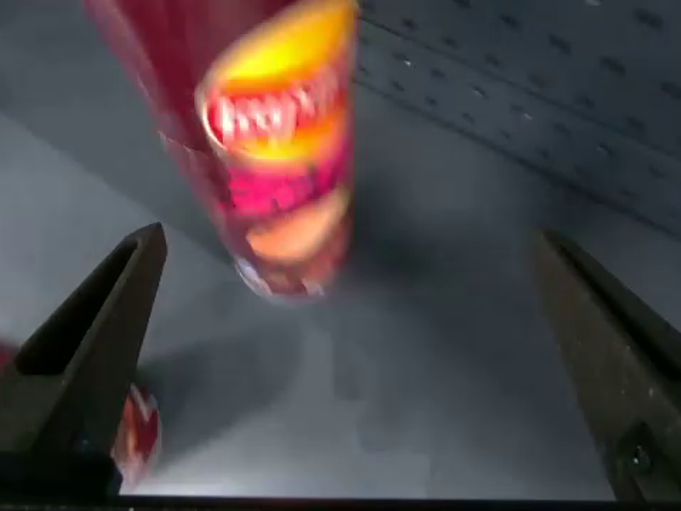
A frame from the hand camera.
[request] Compute the depth of the surface at (x=624, y=219) in camera coordinates. Report lengths in centimetres. Digits only.
[reply] 29.1
[request] In this image, is the surface at (x=480, y=420) over 10 cm away from the camera?
[reply] yes
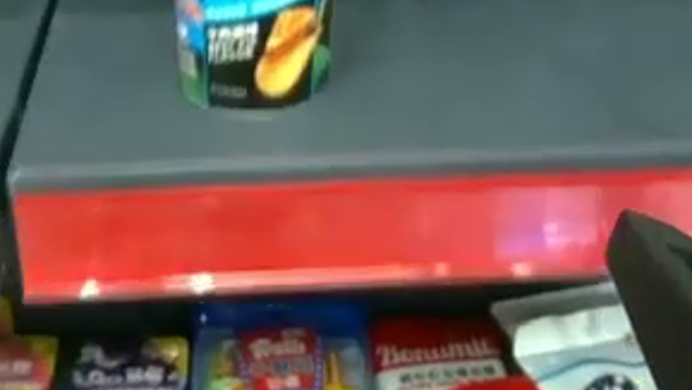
[request] Compute the depth of the surface at (x=477, y=128) in camera coordinates. Report lengths in centimetres. Digits only.
[reply] 32.6
[request] In this image, is the surface at (x=13, y=384) over 87 cm away from the camera?
[reply] no
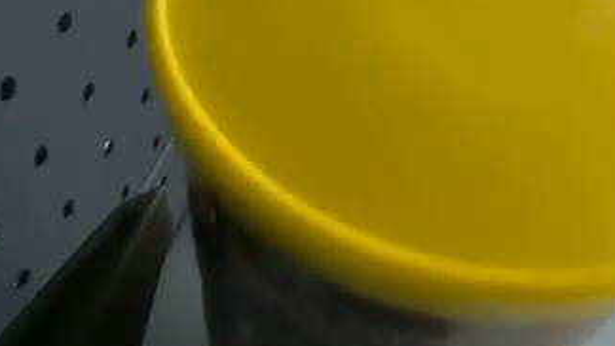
[request] Compute the depth of the surface at (x=181, y=33) in camera coordinates. Report lengths in centimetres. Digits only.
[reply] 6.6
[request] In this image, is the surface at (x=114, y=115) over 45 cm away from the camera?
[reply] no
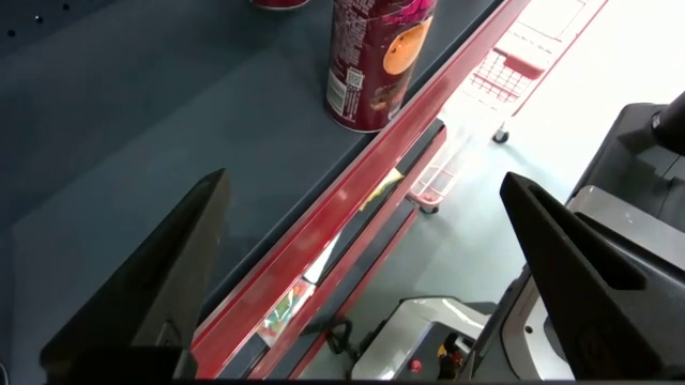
[request] Compute the depth of the surface at (x=287, y=138) in camera coordinates. Report lengths in centimetres. Digits only.
[reply] 29.0
[request] In this image, is the surface at (x=405, y=211) over 290 cm away from the camera?
[reply] no
